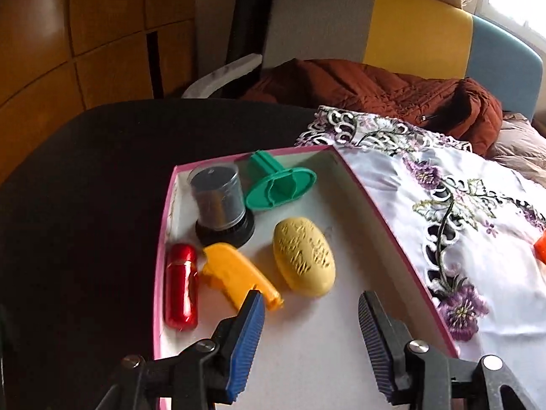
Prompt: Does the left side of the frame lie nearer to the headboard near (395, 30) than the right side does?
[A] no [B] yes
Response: [A]

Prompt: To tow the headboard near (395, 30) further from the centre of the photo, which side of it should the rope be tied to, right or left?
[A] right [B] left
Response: [A]

